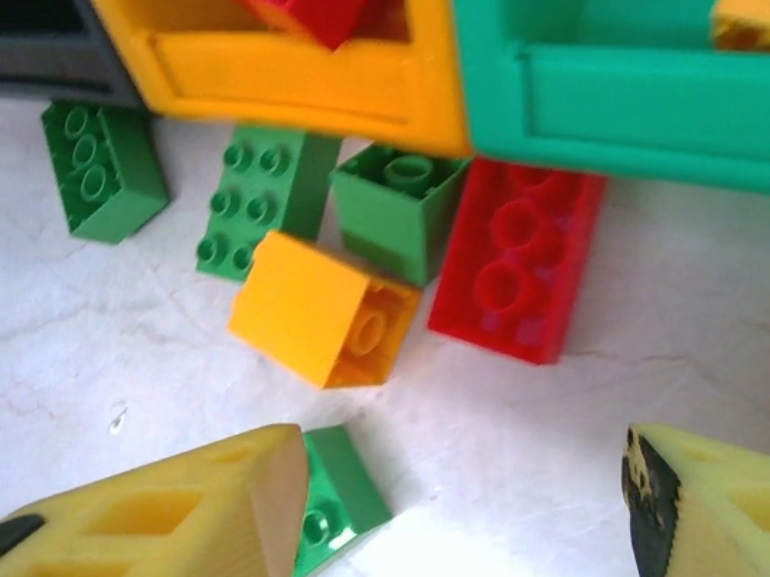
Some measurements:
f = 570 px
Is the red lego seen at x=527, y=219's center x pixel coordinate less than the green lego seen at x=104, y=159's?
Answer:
no
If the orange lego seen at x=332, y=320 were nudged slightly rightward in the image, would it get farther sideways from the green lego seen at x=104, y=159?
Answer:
yes
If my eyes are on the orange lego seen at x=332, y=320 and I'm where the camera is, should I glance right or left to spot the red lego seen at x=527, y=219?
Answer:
right
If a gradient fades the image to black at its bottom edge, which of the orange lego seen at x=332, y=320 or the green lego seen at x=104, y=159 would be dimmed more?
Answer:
the orange lego
